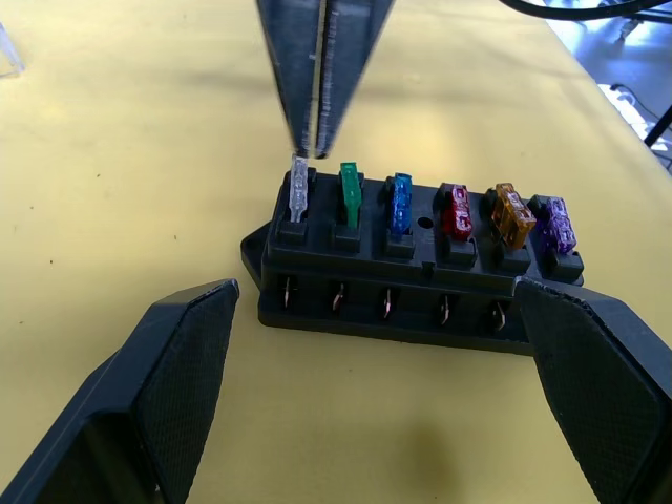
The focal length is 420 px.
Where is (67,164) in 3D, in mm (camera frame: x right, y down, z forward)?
(-106, -33, 163)

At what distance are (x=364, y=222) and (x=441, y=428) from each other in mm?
61

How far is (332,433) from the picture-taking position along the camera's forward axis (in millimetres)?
107

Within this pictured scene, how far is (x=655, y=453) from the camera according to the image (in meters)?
0.060

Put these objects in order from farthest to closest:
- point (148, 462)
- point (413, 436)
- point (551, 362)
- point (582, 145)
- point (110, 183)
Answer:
point (582, 145), point (110, 183), point (413, 436), point (551, 362), point (148, 462)

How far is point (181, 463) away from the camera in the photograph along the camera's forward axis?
0.225 feet

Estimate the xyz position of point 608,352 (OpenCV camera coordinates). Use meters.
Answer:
(0.045, 0.017, 0.067)

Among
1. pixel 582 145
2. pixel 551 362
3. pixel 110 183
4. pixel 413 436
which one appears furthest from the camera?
pixel 582 145

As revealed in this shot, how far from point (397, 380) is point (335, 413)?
2.1 centimetres

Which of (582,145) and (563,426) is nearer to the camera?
(563,426)

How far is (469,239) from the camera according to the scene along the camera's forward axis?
0.122m

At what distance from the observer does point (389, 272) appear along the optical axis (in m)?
0.120

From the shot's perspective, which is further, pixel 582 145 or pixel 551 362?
pixel 582 145

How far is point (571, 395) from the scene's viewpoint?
0.252ft

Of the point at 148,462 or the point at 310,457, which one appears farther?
the point at 310,457

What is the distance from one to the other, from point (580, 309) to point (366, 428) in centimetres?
6.2

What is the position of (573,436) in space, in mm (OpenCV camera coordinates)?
(44, 35, 76)

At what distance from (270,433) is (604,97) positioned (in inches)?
10.42

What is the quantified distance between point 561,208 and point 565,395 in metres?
0.069

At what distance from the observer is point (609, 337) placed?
69 mm

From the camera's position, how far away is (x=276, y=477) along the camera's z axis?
98 millimetres

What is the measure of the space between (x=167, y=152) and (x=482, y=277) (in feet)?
0.437

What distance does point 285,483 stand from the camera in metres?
0.097
